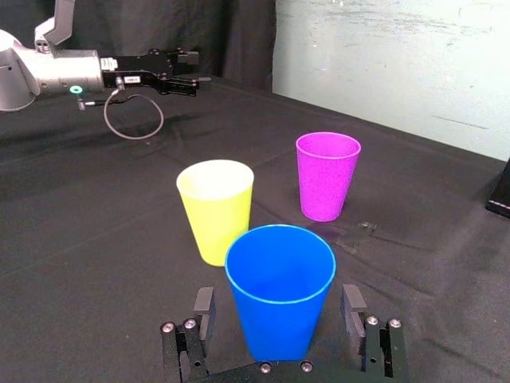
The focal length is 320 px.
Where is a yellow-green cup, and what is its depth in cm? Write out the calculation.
Location: (215, 187)
Edges: (189, 221), (250, 200)
Span in the image = √((250 − 189)² + (221 − 200)²) = 65 px
Physical span ≈ 5.5 cm
Distance from the camera = focal length × physical span / span in the image = 320 × 5.5 / 65 = 27.1 cm
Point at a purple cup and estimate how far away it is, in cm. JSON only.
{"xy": [319, 193], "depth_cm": 31.5}
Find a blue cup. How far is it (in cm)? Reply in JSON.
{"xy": [280, 266], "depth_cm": 22.3}
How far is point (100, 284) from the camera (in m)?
0.272
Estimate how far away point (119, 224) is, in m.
0.343
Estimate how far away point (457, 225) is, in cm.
33.1
